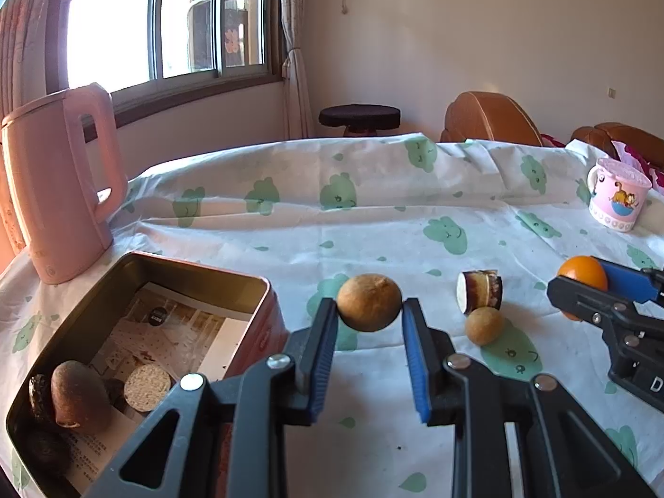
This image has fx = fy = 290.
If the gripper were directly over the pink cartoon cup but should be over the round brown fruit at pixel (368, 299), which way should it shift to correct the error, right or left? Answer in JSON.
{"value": "left"}
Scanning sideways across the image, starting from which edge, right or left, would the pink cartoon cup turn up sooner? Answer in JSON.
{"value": "right"}
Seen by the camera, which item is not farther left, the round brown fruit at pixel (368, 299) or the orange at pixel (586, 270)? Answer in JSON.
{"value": "the orange"}
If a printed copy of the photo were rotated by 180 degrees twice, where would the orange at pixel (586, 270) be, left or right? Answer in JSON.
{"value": "right"}
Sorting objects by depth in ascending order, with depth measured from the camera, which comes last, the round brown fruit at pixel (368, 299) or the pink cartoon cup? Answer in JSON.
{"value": "the pink cartoon cup"}
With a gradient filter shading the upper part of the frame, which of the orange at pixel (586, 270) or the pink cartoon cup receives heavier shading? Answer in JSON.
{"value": "the pink cartoon cup"}
